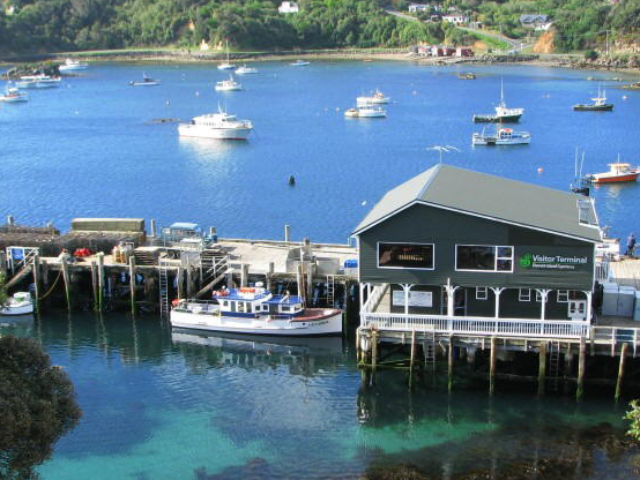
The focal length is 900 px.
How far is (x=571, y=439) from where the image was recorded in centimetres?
3410

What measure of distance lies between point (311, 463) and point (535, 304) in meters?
12.6

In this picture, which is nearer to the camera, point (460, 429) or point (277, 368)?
point (460, 429)

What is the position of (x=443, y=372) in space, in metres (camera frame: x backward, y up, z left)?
(-41.48, -6.12, -5.69)

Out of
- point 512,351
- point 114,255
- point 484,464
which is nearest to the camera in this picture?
point 484,464

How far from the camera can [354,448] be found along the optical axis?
3457 centimetres

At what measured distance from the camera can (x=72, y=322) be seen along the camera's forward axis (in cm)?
5207

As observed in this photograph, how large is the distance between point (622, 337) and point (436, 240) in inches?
342

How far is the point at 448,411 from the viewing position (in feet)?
123

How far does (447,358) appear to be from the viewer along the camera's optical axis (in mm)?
41526

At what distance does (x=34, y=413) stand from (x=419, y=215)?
20.0 m

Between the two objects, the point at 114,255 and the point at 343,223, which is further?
the point at 343,223

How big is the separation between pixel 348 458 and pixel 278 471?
279 cm

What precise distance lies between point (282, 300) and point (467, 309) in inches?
446

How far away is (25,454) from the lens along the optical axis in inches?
887

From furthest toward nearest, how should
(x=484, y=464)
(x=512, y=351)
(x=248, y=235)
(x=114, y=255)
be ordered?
(x=248, y=235)
(x=114, y=255)
(x=512, y=351)
(x=484, y=464)

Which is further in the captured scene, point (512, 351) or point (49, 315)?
point (49, 315)

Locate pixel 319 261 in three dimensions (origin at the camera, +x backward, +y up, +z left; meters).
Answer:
(-50.52, -1.20, 0.03)

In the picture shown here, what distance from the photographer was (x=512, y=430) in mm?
35245

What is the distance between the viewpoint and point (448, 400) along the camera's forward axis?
38.6 meters

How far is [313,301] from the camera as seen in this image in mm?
50753

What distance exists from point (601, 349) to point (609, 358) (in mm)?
2304

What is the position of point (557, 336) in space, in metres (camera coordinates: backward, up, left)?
(-37.77, -4.06, -10.00)
